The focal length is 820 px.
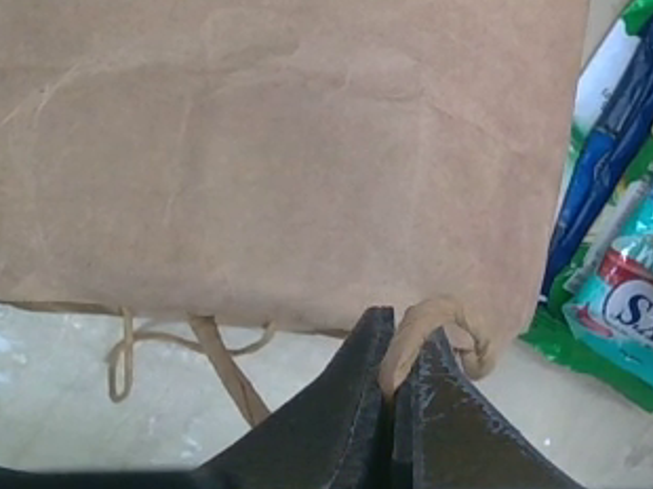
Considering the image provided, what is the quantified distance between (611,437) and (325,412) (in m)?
0.520

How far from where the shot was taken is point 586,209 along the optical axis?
0.461 meters

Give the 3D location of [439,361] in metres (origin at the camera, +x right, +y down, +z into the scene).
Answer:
(0.015, 0.016, 0.112)

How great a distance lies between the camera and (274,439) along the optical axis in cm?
8.8

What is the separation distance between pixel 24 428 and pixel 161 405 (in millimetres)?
67

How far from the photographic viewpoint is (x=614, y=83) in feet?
1.556

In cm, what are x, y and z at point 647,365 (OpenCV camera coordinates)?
(18.7, 7.1, 46.2)

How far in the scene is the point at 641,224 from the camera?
42.0 cm

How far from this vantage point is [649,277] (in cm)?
42.4

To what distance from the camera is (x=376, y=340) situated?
124 mm

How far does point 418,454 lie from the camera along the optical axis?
83 mm

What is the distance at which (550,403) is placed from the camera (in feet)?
1.768

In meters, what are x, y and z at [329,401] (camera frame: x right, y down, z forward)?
(0.001, 0.018, 0.099)

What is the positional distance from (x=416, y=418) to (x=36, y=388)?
388mm

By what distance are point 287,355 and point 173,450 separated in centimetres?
7.9

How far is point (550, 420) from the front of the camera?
0.543 m
